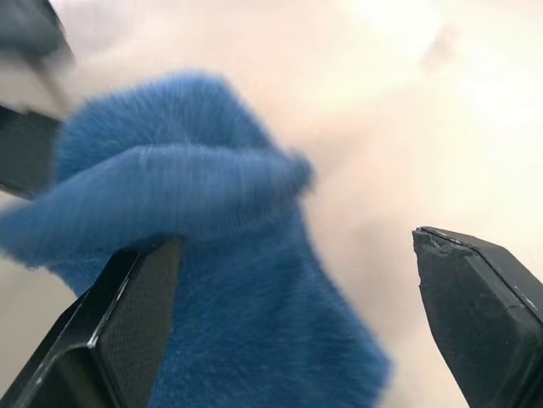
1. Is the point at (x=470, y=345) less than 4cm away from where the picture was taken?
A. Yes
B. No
B
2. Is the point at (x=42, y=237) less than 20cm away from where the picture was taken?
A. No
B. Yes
B
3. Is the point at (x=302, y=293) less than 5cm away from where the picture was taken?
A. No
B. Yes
A
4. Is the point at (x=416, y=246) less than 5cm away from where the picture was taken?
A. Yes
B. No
B
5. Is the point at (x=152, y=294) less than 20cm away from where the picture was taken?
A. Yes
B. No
A
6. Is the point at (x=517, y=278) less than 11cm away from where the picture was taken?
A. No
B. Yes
B
